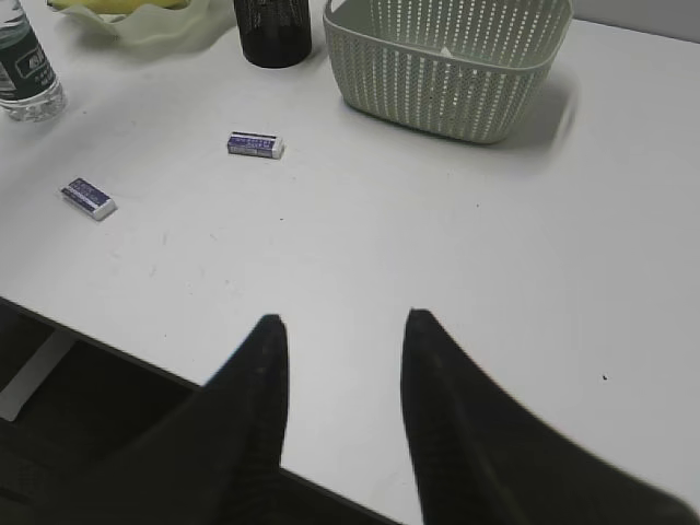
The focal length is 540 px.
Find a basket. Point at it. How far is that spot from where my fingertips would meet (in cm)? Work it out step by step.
Where the fingertips would meet: at (347, 355), depth: about 12.1 cm
Basket: at (448, 66), depth: about 43.0 cm
Ahead = object depth - fingertip depth = 43.0 - 12.1 = 30.9 cm
Right of the fingertips: about 7.8 cm
Down from the fingertips: about -16.6 cm
Distance = sqrt(ahead^2 + right^2 + down^2) = sqrt(30.9^2 + 7.8^2 + (-16.6)^2) = 35.9 cm
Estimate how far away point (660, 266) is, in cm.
40.8
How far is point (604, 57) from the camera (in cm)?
58.2
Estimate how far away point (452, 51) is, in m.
0.580
